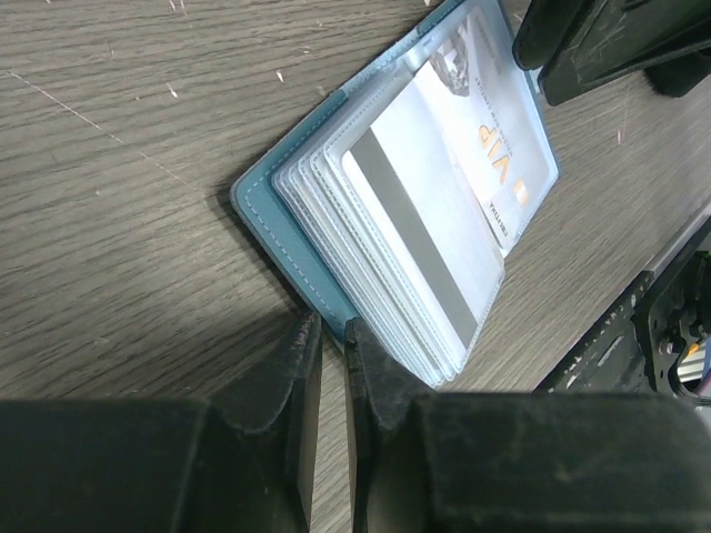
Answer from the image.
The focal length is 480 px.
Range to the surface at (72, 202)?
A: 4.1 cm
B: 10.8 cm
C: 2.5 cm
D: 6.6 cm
B
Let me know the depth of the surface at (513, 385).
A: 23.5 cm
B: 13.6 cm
A
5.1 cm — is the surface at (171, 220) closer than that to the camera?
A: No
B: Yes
A
